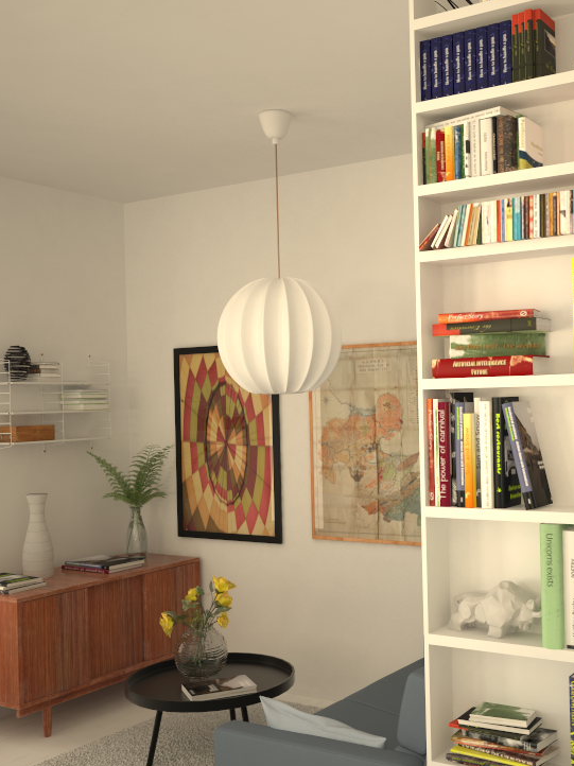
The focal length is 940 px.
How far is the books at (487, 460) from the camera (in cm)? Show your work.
Endpoints: (485, 399), (487, 508)
Physical size ~ 30.6 cm
Size in the image = sqrt((487 - 485)**2 + (508 - 399)**2) = 109 px
Depth = focal length * physical size / size in the image = 940 * 30.6 / 109 = 263.9 cm
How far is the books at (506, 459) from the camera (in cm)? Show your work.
Endpoints: (504, 397), (507, 507)
Physical size ~ 30.6 cm
Size in the image = sqrt((507 - 504)**2 + (507 - 397)**2) = 110 px
Depth = focal length * physical size / size in the image = 940 * 30.6 / 110 = 261.5 cm
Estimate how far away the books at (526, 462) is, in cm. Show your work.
Endpoints: (515, 402), (538, 507)
Physical size ~ 29.6 cm
Size in the image = sqrt((538 - 515)**2 + (507 - 402)**2) = 107 px
Depth = focal length * physical size / size in the image = 940 * 29.6 / 107 = 260.0 cm
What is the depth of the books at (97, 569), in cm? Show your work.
Endpoints: (61, 567), (142, 566)
Physical size ~ 45.7 cm
Size in the image = sqrt((142 - 61)**2 + (567 - 566)**2) = 81 px
Depth = focal length * physical size / size in the image = 940 * 45.7 / 81 = 530.3 cm
